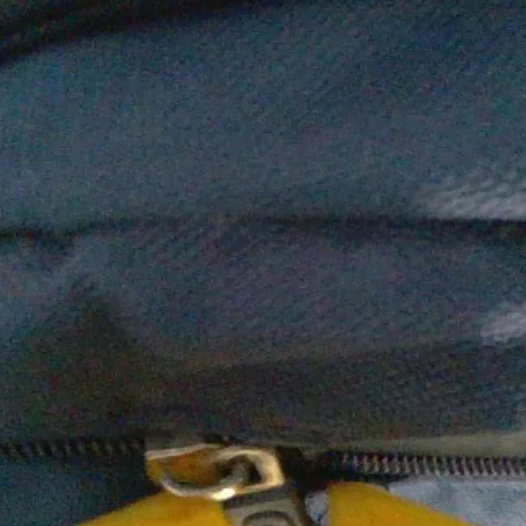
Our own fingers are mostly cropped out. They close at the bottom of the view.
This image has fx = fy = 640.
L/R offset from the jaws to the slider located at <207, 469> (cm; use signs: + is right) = -1.0
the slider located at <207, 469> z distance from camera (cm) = 9.0
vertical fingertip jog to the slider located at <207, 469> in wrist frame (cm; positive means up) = +0.8
